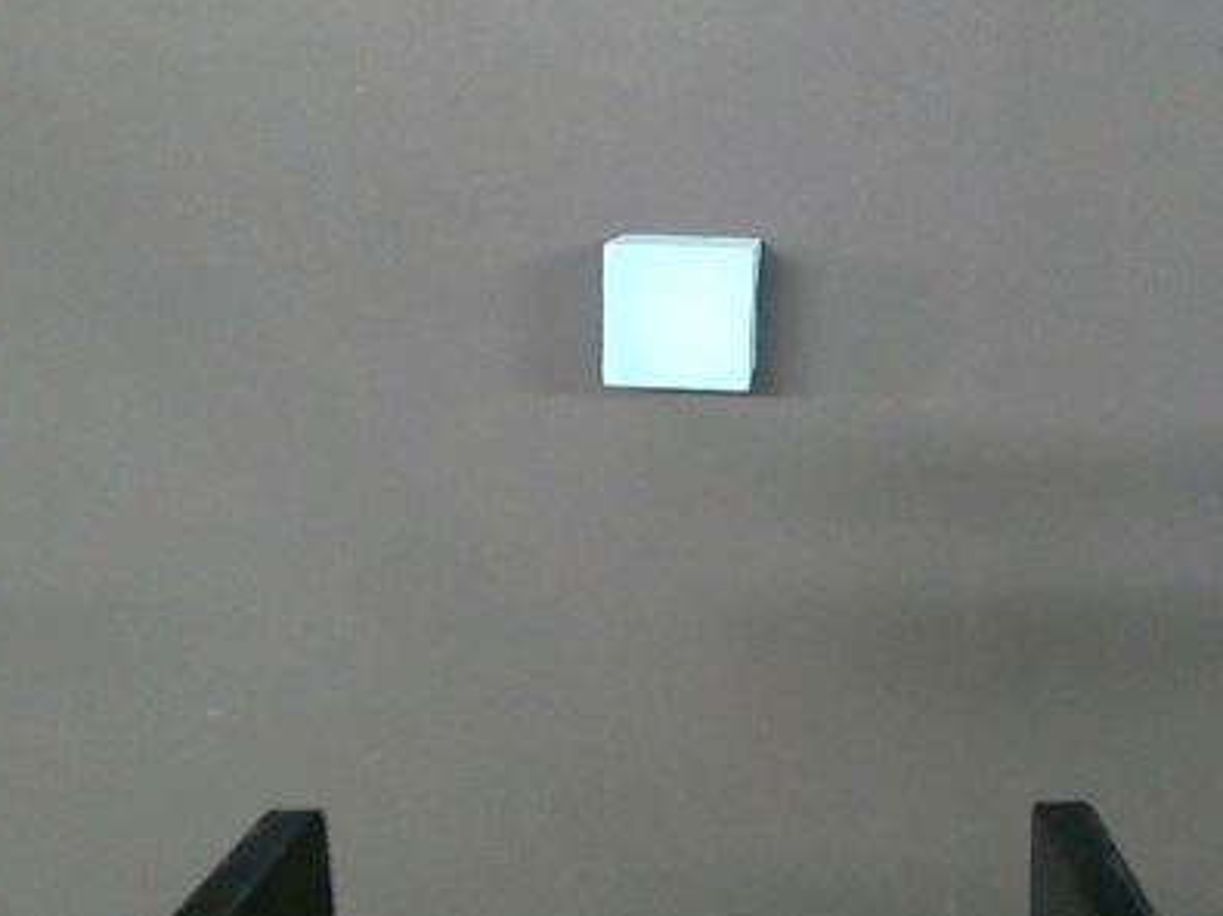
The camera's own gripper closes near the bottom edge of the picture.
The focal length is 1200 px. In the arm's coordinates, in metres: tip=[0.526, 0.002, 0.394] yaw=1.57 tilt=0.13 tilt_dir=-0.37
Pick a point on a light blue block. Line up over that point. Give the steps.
Light blue block: pixel (679, 295)
Going straight down, the gripper lands at: (780, 385)
Error right in the image ≈ -0.038 m
Error up in the image ≈ 0.049 m
Image right, in the arm's axes = (cos(yaw), sin(yaw)) = (cos(1.57), sin(1.57)) = (0.001, 1.000)
Image up, in the arm's axes = (-sin(yaw), cos(yaw)) = (-1.000, 0.001)
Move = error right × image right + error up × image up = -0.038 × (0.001, 1.000) + 0.049 × (-1.000, 0.001) = (-0.049, -0.038) m
Target = tip + move = (0.526, 0.002) + (-0.049, -0.038) = (0.477, -0.036) m
Distance to move = √((-0.049)² + (-0.038)²) = 0.062 m
Lined up before the move (within 0.02 m)? 0.062 ≥ 0.02, so no
